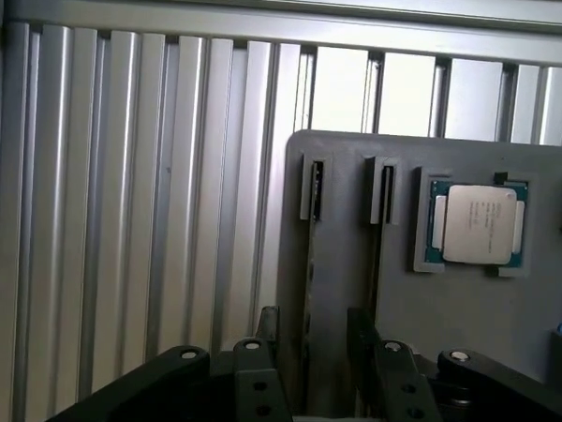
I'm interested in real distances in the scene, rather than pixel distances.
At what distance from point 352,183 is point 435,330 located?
0.099m

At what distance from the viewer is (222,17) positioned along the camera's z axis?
8.50 inches

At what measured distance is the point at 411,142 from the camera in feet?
0.688

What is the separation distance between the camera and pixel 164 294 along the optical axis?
0.729 feet

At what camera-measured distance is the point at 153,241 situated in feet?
0.729

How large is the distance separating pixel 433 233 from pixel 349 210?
0.047 m

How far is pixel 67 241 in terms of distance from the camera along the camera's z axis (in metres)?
0.222

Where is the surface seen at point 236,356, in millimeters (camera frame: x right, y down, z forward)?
(-12, 40, 100)

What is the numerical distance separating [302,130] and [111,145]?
0.373 feet

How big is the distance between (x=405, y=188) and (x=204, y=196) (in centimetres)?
11.7

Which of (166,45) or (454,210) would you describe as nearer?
(454,210)

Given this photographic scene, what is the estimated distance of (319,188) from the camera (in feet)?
0.629

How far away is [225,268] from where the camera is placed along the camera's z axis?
0.732 feet

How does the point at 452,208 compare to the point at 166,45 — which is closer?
the point at 452,208

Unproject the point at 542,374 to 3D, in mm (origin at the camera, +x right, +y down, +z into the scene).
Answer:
(154, 96, 213)

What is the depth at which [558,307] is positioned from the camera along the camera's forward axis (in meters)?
0.211

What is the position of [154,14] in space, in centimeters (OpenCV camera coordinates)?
(-7.5, -11.6, 21.6)

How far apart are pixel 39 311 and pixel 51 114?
0.119 m

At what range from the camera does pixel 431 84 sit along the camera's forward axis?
8.50 inches

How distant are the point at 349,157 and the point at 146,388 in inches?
6.34
